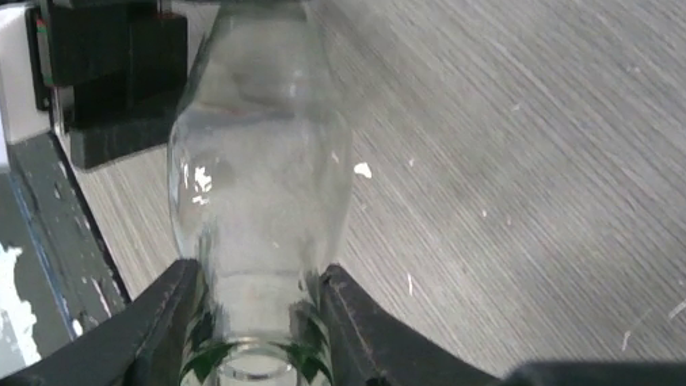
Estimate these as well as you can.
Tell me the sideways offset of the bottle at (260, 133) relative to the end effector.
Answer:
0.001 m to the right.
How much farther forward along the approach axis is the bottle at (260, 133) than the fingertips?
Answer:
0.041 m.
